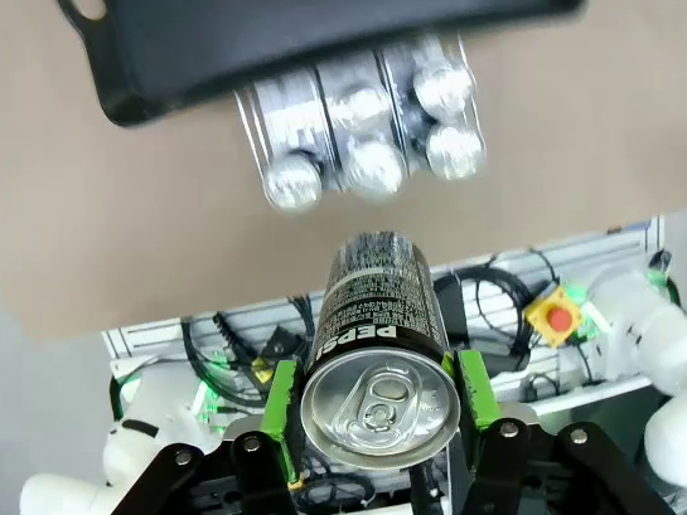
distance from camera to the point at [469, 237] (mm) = 547
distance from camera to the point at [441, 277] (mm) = 707
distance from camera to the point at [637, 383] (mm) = 713
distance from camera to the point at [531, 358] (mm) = 763
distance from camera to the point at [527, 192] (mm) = 526
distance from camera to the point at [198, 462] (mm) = 100
